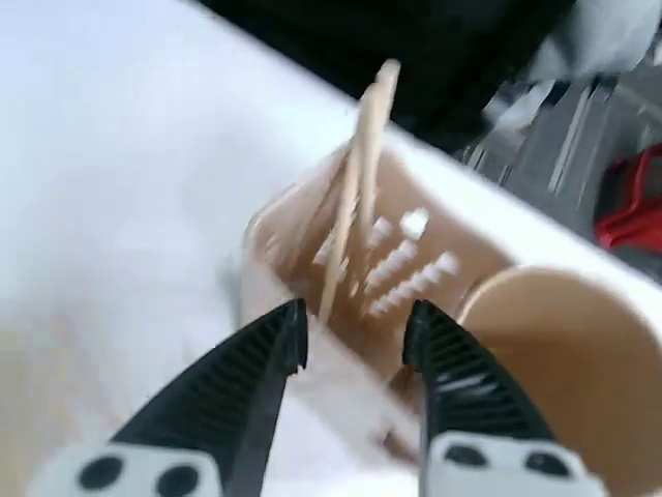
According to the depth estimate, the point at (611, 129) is 1533 millimetres from the camera.
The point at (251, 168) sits 342 millimetres from the camera.
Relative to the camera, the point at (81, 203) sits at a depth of 308 millimetres.
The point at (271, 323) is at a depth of 120 millimetres.
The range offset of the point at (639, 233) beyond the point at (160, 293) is 1015 millimetres.
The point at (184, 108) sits 346 millimetres from the camera.
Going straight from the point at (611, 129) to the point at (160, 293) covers 1659 millimetres.
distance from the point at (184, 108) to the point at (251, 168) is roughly 67 millimetres
